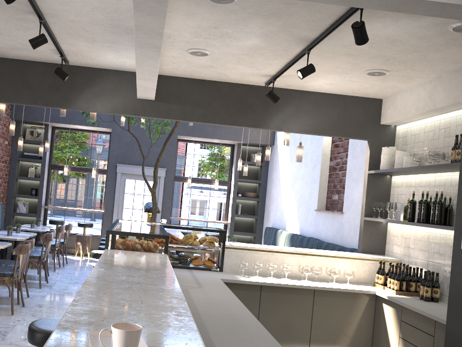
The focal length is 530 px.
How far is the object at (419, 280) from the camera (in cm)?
531.7
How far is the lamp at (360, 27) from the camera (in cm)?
343.3
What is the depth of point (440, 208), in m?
4.939
